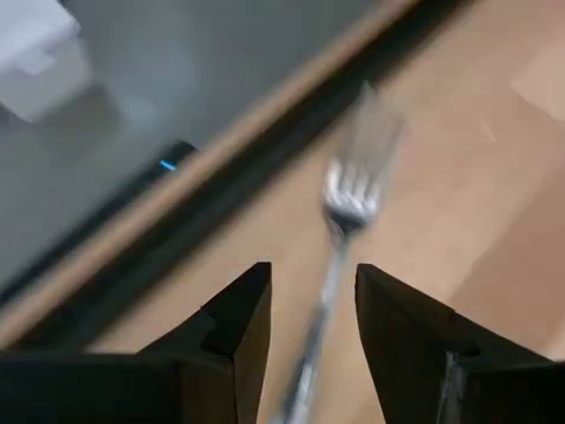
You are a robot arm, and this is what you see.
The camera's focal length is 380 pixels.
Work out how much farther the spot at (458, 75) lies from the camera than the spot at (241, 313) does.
About 6.1 inches further away.
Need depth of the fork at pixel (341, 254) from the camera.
It's roughly 7.3 inches from the lens.
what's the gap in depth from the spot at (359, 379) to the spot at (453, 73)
Approximately 2.5 inches.
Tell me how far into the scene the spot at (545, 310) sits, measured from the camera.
The camera is 7.1 inches from the spot at (545, 310).
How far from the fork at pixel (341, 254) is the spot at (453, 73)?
5.2 inches or so.
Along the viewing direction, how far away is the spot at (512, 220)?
Somewhere near 7.7 inches.
